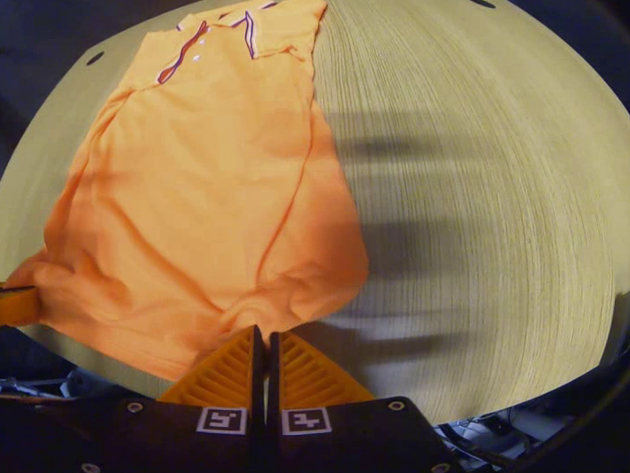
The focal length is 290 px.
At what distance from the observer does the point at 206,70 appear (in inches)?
9.71

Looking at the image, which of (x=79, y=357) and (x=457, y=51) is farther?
(x=457, y=51)

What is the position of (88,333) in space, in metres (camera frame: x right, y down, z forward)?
(-0.181, 0.099, 0.166)

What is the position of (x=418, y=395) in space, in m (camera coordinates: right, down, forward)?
(0.072, 0.115, 0.147)

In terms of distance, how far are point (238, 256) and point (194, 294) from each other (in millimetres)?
43

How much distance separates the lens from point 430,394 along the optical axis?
0.146 m

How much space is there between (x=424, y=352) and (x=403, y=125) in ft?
0.609

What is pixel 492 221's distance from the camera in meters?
0.173

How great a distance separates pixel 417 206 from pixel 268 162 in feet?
0.367

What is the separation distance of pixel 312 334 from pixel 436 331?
7.9cm

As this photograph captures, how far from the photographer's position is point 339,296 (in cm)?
16.5

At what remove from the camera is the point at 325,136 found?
0.671 feet

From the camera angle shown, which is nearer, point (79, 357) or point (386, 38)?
point (79, 357)

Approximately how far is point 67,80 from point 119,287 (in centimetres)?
62.3

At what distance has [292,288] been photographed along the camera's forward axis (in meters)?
0.168

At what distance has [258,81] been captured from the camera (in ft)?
0.750

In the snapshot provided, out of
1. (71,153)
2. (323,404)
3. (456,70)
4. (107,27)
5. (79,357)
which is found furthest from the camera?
(107,27)

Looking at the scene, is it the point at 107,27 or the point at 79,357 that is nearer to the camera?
the point at 79,357

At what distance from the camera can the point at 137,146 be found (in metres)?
0.222

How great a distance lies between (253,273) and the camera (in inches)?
6.96

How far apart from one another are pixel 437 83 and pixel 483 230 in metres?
0.157

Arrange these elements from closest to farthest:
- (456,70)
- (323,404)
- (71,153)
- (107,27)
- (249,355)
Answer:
(323,404)
(249,355)
(456,70)
(71,153)
(107,27)

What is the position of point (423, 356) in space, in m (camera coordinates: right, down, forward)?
(0.071, 0.085, 0.155)
